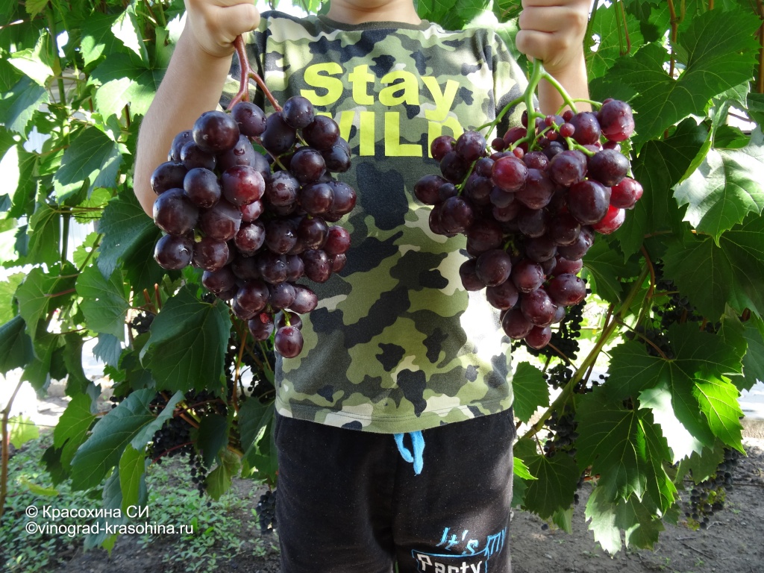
Relative to the camera, the purple grape bunch near (257, 211) sits at a depth of 70 cm.
Looking through the camera, the green leaf near (700, 74) is about 101 cm away.
Comparing point (192, 309) and point (418, 357), the smaller distance from the camera belongs to point (418, 357).
In camera coordinates, the camouflage t-shirt has a depth of 95 cm.
